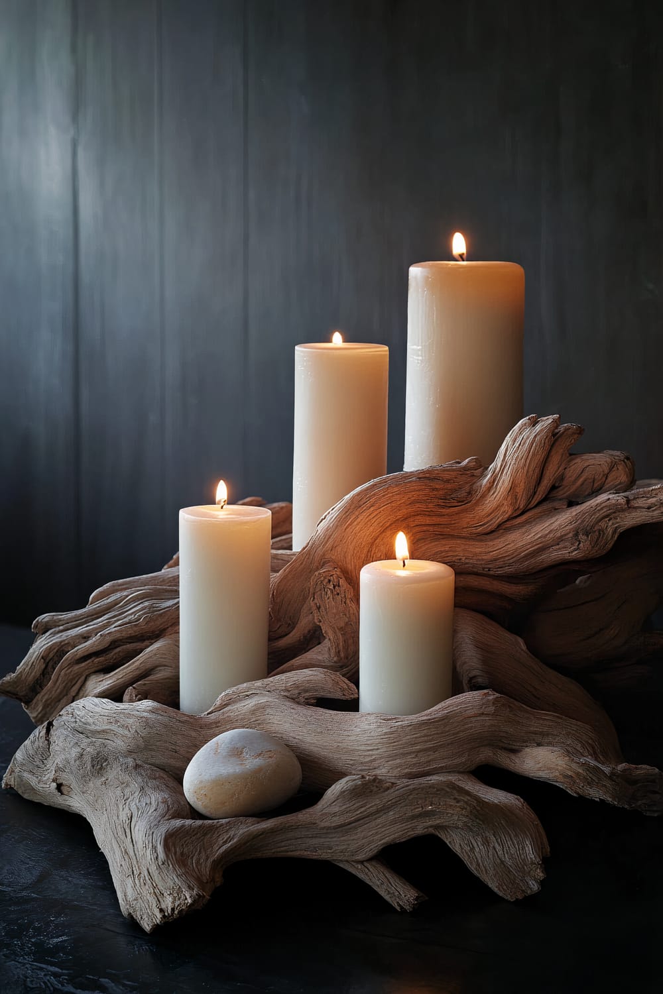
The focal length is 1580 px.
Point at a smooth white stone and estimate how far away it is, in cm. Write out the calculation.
Location: (241, 774)
Endpoints: (183, 786), (298, 763)
Size in the image = sqrt((298 - 183)^2 + (786 - 763)^2) = 117 px
Physical size: about 7.4 cm
Distance = focal length * physical size / size in the image = 1580 * 7.4 / 117 = 99.9 cm
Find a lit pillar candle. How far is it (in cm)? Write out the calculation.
Location: (462, 358)
Endpoints: (448, 461), (460, 234)
Size in the image = sqrt((460 - 448)^2 + (461 - 234)^2) = 227 px
Physical size: about 17.2 cm
Distance = focal length * physical size / size in the image = 1580 * 17.2 / 227 = 119.7 cm
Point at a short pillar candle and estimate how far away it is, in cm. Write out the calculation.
Location: (222, 600)
Endpoints: (210, 707), (222, 480)
Size in the image = sqrt((222 - 210)^2 + (707 - 480)^2) = 227 px
Physical size: about 16.0 cm
Distance = focal length * physical size / size in the image = 1580 * 16.0 / 227 = 111.4 cm
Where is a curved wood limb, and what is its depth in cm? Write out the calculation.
Location: (207, 850)
Endpoints: (4, 782), (545, 850)
Size in the image = sqrt((545 - 4)^2 + (850 - 782)^2) = 545 px
Physical size: about 33.2 cm
Distance = focal length * physical size / size in the image = 1580 * 33.2 / 545 = 96.2 cm
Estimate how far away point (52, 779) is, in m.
1.063
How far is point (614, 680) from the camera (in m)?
1.213
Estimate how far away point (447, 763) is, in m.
1.007
